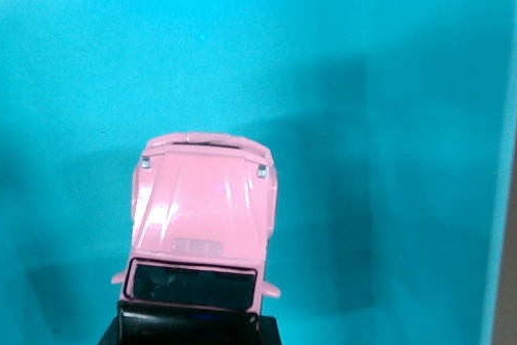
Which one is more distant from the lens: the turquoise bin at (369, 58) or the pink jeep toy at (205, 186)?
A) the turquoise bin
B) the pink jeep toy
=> A
